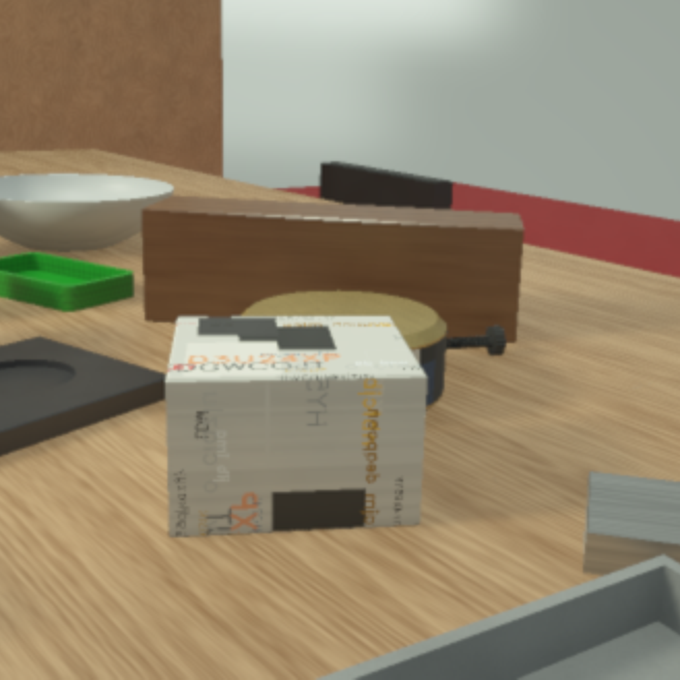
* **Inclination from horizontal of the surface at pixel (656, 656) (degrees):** 0 deg
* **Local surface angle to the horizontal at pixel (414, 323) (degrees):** 2 deg
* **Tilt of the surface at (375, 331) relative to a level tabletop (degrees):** 0 deg
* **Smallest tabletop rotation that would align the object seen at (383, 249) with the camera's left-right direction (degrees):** 8 deg
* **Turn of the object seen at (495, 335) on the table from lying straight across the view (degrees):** 15 deg
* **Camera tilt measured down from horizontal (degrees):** 16 deg
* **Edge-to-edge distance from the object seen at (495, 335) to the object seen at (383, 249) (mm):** 14 millimeters
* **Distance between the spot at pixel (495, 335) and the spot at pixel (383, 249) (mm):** 71 millimeters
